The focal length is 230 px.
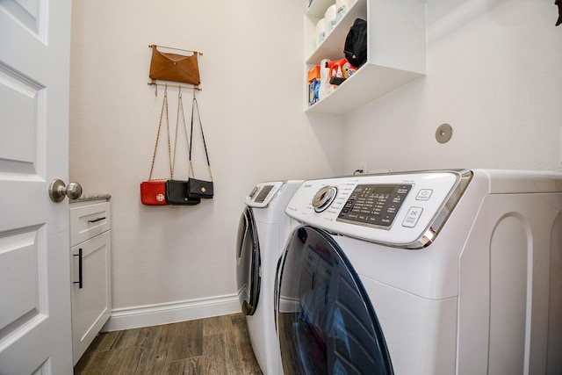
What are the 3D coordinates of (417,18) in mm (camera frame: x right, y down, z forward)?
(699, -863, 1190)

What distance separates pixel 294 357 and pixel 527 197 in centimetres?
74

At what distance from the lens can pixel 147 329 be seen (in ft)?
4.94

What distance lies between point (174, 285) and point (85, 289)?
540 mm

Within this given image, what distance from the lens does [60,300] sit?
2.38 feet

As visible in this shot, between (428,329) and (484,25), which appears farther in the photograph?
(484,25)

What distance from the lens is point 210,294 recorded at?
1.68 meters

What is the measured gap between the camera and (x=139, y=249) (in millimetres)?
1550

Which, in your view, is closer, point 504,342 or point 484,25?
point 504,342

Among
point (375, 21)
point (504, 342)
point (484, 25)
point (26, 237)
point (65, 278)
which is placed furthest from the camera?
point (375, 21)

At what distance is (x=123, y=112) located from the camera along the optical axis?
1.51 metres

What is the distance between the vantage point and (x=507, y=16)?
2.85 feet

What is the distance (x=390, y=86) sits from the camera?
1.36 meters

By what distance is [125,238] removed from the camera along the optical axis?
1525 mm

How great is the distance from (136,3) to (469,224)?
6.97 feet

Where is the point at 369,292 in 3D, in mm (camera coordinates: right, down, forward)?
(175, 209, 462)

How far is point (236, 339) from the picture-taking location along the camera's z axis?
4.59ft

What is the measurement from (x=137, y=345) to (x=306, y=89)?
206 centimetres

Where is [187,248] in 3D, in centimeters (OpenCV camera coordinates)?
(-66, 43, 163)

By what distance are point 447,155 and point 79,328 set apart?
75.9 inches

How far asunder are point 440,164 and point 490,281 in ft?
2.85

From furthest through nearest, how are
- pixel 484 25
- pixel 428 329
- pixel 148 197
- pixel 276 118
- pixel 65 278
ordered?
pixel 276 118
pixel 148 197
pixel 484 25
pixel 65 278
pixel 428 329

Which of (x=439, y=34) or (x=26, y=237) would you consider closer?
(x=26, y=237)
